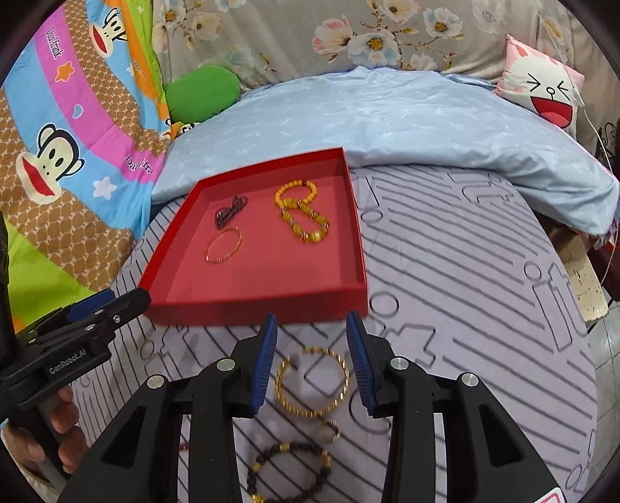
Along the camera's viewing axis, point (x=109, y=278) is 33.0 centimeters out.
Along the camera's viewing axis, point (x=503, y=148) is 27.8 centimeters out.
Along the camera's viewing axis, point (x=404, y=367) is 7.3 centimeters out.
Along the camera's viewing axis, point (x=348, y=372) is 17.0 centimeters out.
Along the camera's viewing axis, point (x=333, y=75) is 76.9 centimeters out.
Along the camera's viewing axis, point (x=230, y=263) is 27.7 centimeters out.
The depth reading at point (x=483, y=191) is 26.8 centimeters.
